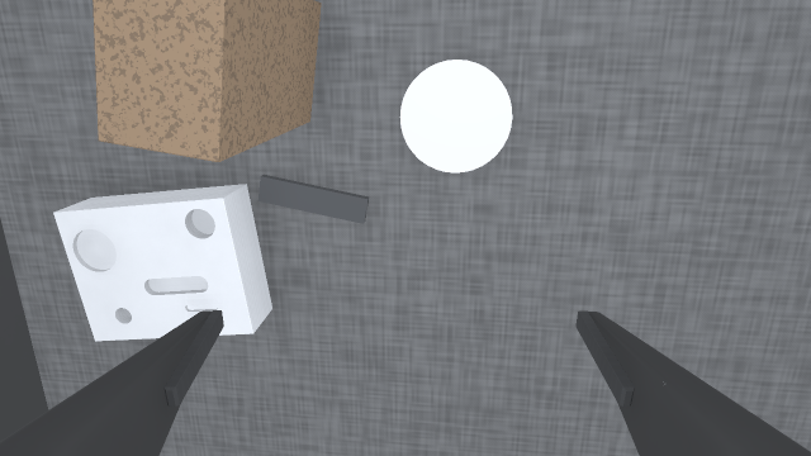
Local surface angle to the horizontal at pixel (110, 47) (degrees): 0 deg
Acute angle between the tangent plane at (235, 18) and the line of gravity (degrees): 0 deg
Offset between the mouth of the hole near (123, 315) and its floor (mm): 12 mm
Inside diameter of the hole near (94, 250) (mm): 38 mm
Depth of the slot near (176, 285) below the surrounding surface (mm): 6 mm
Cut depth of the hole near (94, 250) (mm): 5 mm
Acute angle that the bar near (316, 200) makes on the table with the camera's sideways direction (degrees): 11 deg
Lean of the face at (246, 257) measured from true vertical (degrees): 0 deg
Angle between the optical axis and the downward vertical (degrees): 19 deg
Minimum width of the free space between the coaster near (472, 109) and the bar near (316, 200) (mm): 54 mm
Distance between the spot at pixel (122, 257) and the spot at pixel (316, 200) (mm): 167 mm
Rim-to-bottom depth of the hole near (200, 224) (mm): 11 mm
